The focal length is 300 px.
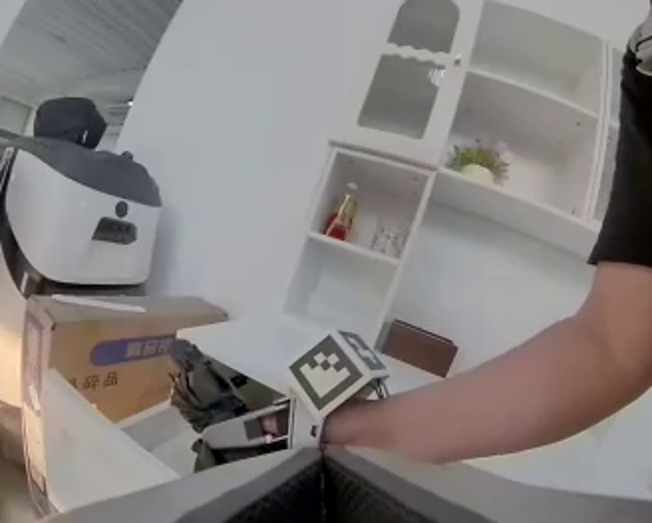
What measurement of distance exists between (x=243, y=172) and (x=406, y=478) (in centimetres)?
123.2

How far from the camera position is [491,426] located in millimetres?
206

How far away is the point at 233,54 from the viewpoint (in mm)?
1268

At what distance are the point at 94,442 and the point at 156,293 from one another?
45.80 inches

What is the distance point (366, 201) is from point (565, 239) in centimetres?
62.4

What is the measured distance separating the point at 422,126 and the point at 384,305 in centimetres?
47.5

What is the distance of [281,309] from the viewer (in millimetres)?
817

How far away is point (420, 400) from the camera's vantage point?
0.241 meters

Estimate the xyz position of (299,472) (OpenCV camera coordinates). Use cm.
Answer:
(-0.9, 7.0, 8.5)

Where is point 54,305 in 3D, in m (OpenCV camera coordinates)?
(-0.600, 0.084, 0.516)

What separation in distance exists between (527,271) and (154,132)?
1755 mm

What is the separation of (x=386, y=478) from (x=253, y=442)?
226 mm

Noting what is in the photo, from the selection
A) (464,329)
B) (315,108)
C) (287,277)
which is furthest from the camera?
(315,108)

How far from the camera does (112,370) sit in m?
0.609

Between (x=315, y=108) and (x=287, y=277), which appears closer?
(x=287, y=277)

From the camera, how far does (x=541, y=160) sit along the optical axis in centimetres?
86.0

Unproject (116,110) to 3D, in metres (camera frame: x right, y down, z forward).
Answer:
(-3.367, -2.547, 4.047)

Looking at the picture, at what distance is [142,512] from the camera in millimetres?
53

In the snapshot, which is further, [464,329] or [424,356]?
[464,329]

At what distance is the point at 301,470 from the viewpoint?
0.282ft

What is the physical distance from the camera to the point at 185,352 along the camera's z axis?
1.148 ft

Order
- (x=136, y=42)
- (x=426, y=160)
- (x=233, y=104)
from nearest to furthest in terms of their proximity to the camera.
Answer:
1. (x=426, y=160)
2. (x=233, y=104)
3. (x=136, y=42)

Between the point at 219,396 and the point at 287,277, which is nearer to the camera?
the point at 219,396
